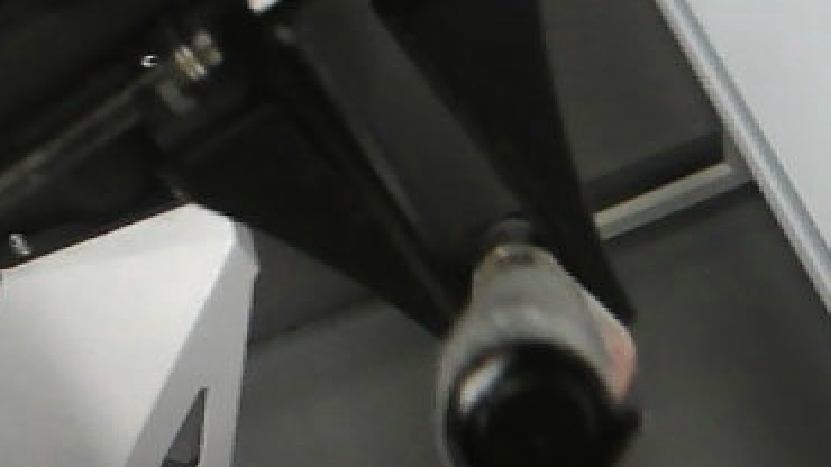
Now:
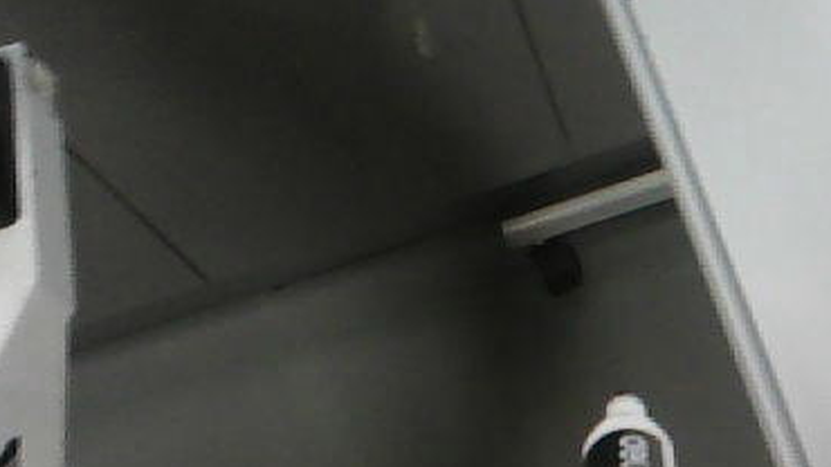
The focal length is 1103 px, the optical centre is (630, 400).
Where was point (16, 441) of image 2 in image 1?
[204, 391]
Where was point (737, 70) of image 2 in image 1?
[807, 40]
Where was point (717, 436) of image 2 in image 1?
[731, 435]
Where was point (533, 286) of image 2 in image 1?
hidden
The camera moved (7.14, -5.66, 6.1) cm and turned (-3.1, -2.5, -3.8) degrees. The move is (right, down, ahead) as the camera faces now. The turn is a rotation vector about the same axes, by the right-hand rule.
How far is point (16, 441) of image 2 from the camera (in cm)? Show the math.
In image 1: (204, 391)
Lens distortion: small
With the camera's turn undone = (204, 391) rotated by (3.1, 2.5, 3.8) degrees = (261, 306)
Disparity in x = 261 - 16 = 245 px
Pixels from centre = 261 - 630 = -369 px
Depth = (focal length * move right - pixels from centre * move ahead) / disparity = (1103 * 7.14 - (-369) * 6.1) / 245 = (7875.42 - (-2250.9)) / 245 = 10126.32 / 245 = 41.3 cm
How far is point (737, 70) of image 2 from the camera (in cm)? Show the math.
In image 1: (807, 40)
Lens distortion: small
With the camera's turn undone = (807, 40) rotated by (3.1, 2.5, 3.8) degrees = (887, -16)
Disparity in x = 887 - 737 = 150 px
Pixels from centre = 887 - 630 = 257 px
Depth = (focal length * move right - pixels from centre * move ahead) / disparity = (1103 * 7.14 - 257 * 6.1) / 150 = (7875.42 - 1567.7) / 150 = 6307.72 / 150 = 42.1 cm
